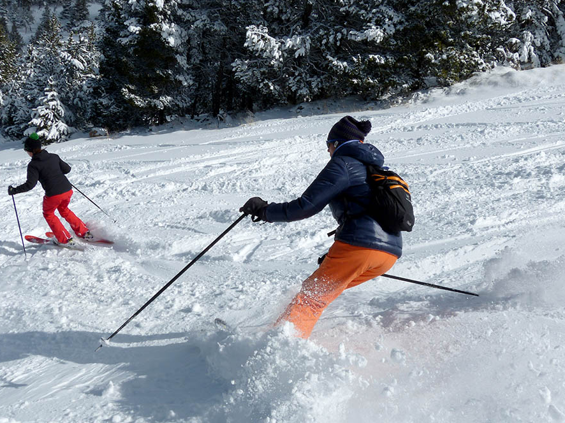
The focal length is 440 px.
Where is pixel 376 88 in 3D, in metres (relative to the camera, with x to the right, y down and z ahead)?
(3.39, -4.42, 15.75)

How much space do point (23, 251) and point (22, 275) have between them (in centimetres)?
96

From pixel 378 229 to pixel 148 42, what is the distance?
699 inches

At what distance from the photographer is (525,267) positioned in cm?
355

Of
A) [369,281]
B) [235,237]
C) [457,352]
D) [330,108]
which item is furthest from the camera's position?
[330,108]

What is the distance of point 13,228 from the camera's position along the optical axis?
23.9 feet

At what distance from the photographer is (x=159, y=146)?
1291 centimetres

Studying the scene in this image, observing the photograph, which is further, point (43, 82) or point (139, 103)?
point (43, 82)

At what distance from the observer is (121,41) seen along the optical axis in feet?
58.3

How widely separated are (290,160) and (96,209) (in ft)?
12.5

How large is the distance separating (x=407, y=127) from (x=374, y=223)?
8687 millimetres

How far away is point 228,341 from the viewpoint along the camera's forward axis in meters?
3.13

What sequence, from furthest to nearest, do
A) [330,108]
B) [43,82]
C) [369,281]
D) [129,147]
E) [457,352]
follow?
[43,82], [330,108], [129,147], [369,281], [457,352]

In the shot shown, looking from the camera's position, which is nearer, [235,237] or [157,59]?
[235,237]

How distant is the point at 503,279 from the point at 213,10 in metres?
18.0

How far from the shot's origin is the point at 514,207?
5.57 meters

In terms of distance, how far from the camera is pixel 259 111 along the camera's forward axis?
19.2 m

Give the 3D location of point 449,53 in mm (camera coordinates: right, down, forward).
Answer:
(5511, -5213, 14349)

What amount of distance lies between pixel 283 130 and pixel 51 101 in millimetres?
15067

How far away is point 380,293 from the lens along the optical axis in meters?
4.10

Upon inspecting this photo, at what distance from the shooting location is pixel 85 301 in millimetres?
4638

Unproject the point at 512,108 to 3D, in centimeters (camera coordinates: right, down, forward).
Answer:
(571, -256, 1080)

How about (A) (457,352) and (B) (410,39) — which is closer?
(A) (457,352)
